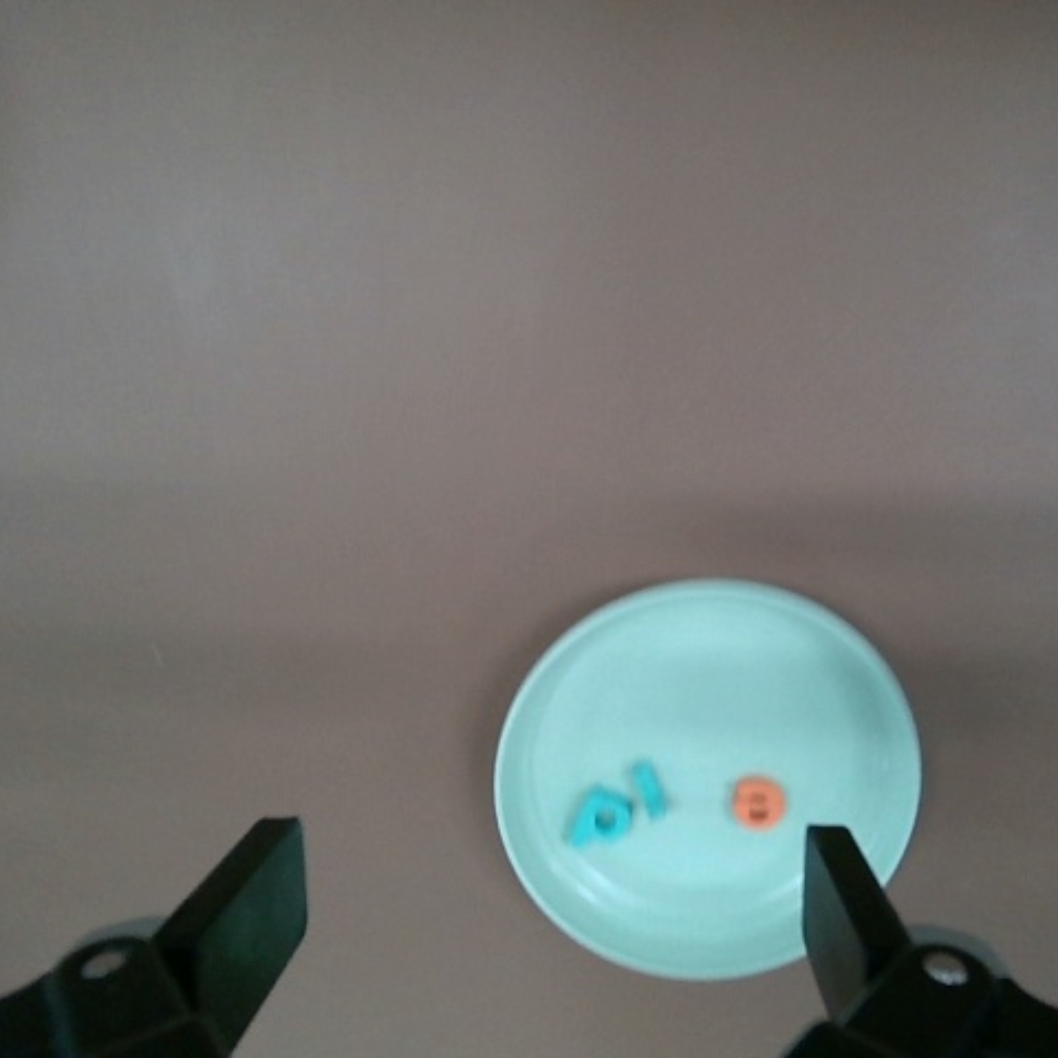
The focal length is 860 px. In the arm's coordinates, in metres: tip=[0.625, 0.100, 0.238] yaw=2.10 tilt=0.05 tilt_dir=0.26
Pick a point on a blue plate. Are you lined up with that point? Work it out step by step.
Blue plate: at (688, 688)
Where the gripper would land: (596, 576)
Offset right in the image ≈ 0.043 m
Offset up in the image ≈ -0.054 m
Image right, in the arm's axes = (cos(yaw), sin(yaw)) = (cos(2.10), sin(2.10)) = (-0.505, 0.863)
Image up, in the arm's axes = (-sin(yaw), cos(yaw)) = (-0.863, -0.505)
Move = offset right · image right + offset up · image up = 0.043 · (-0.505, 0.863) + (-0.054) · (-0.863, -0.505) = (0.025, 0.064) m
Target = tip + move = (0.625, 0.100) + (0.025, 0.064) = (0.650, 0.164) m
Length of the move = √(0.025² + 0.064²) = 0.069 m
Lined up (within 0.02 m)? 0.069 ≥ 0.02, so no
